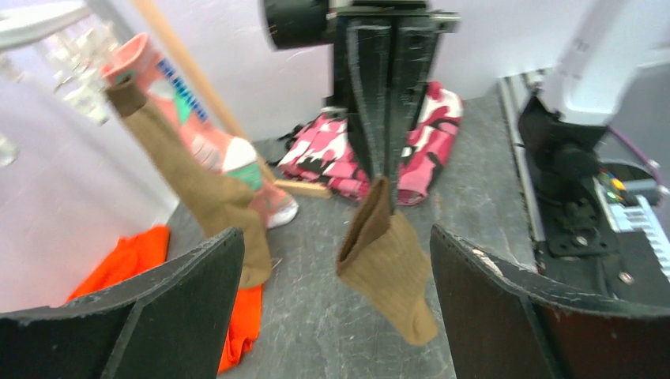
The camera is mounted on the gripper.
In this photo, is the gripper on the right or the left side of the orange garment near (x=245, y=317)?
Right.
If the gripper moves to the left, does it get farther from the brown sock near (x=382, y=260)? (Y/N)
Y.
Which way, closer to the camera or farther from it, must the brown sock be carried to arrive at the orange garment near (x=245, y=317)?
Farther.
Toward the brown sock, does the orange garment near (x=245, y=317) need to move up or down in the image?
Up.
